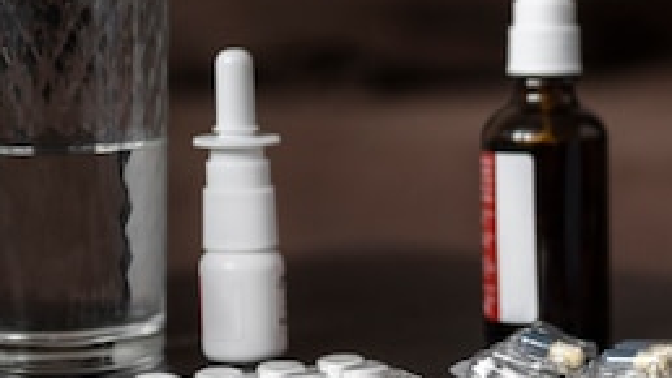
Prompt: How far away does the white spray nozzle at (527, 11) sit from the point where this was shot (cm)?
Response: approx. 93.9 centimetres

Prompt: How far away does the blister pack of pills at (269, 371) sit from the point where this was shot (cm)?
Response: approx. 86.1 centimetres

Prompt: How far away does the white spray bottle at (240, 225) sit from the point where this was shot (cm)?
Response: approx. 91.3 centimetres

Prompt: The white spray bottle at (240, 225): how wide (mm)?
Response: approx. 22 millimetres

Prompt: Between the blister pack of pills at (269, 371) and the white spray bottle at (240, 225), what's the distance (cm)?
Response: approx. 6.7 centimetres

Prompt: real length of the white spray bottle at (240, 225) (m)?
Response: approx. 0.092 metres

